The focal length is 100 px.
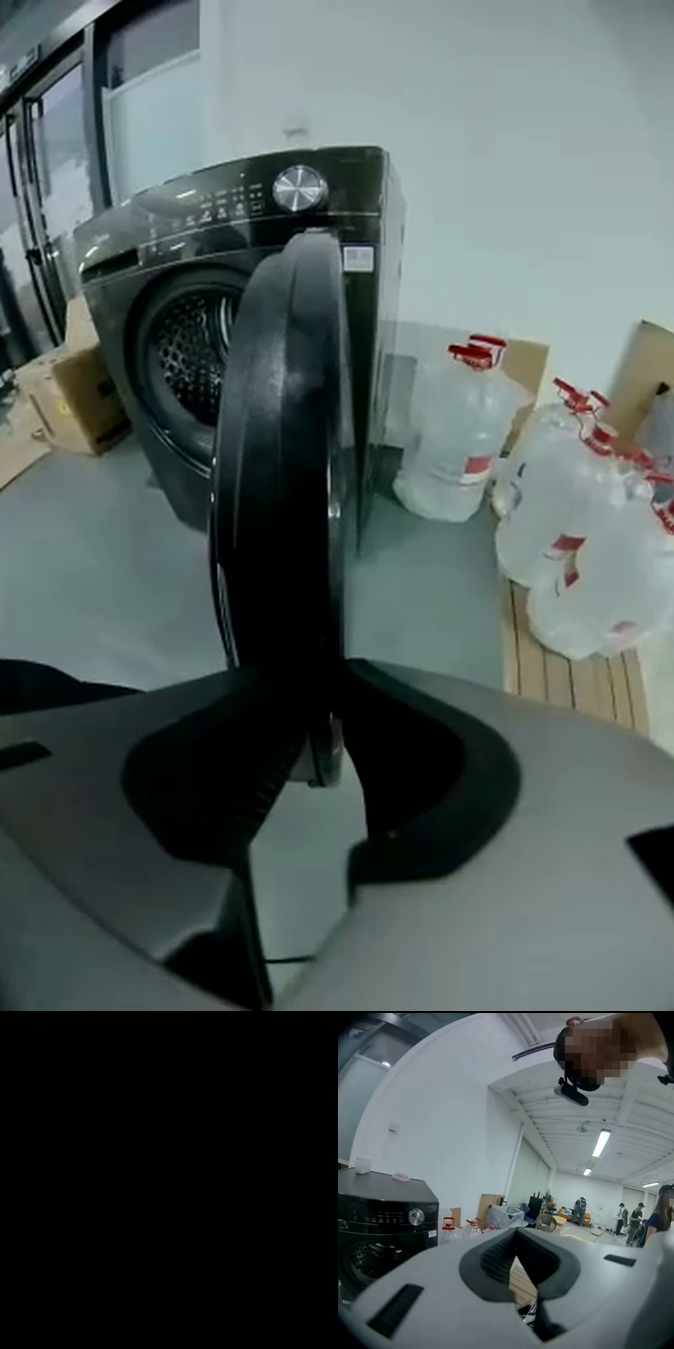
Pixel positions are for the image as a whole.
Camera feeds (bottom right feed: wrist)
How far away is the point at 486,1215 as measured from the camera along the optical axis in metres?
1.664

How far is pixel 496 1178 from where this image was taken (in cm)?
173.1

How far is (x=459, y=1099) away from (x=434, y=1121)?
0.400m

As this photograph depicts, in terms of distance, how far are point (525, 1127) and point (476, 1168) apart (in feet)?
4.923

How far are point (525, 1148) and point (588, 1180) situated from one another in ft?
13.433

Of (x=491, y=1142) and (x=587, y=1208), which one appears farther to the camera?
(x=587, y=1208)

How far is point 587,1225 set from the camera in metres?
3.484

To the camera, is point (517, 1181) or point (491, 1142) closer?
point (491, 1142)

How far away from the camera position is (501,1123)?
1.532m

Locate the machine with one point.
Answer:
(370, 1209)

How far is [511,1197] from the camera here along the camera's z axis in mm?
2426

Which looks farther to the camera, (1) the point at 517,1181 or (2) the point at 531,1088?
(1) the point at 517,1181

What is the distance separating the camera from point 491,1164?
1.574 metres

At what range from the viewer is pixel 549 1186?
15.824ft

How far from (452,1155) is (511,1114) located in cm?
134.6

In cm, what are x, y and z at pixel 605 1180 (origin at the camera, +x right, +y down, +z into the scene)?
(499.3, -3.5, 360.3)

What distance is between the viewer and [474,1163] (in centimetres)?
133.0

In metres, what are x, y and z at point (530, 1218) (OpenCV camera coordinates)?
(0.648, 1.018, 2.497)
